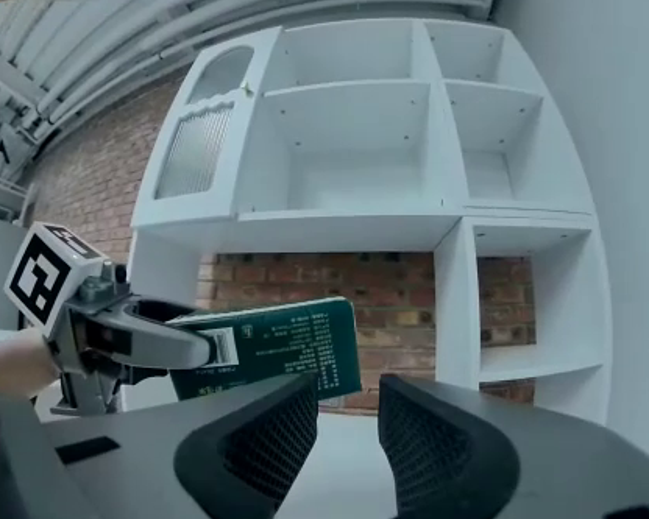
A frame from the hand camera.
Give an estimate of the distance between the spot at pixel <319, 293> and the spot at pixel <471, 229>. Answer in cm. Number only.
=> 44.8
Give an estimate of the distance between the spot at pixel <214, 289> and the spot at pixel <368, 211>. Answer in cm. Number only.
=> 60.5
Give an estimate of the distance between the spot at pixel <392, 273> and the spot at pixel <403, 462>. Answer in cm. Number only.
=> 58.2
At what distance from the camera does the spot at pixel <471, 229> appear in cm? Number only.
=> 33.2
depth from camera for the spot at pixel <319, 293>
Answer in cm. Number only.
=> 67.3
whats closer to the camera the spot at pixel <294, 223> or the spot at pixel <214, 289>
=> spot at pixel <294, 223>
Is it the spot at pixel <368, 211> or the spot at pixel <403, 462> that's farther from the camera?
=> spot at pixel <368, 211>
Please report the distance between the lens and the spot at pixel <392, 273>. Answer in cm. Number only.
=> 63.8
